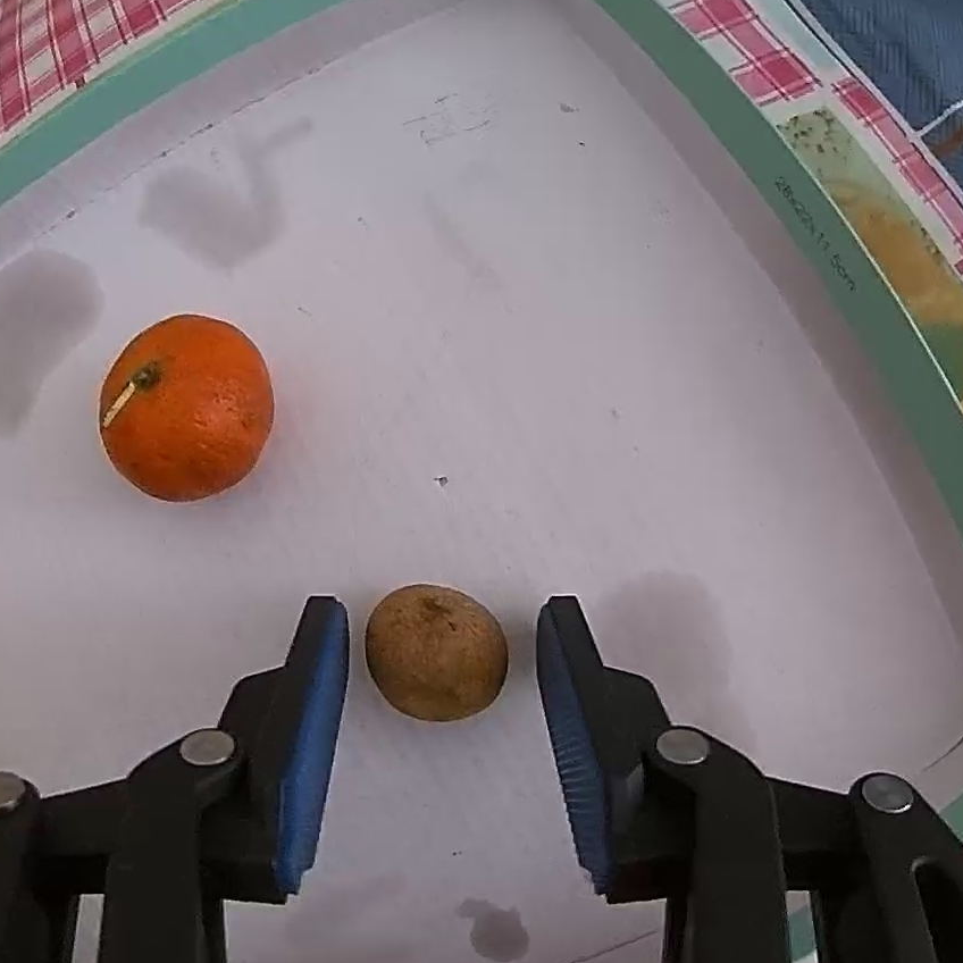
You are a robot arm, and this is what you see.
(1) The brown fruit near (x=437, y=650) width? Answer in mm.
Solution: 24 millimeters
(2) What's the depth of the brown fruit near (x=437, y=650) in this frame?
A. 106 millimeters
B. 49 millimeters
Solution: A
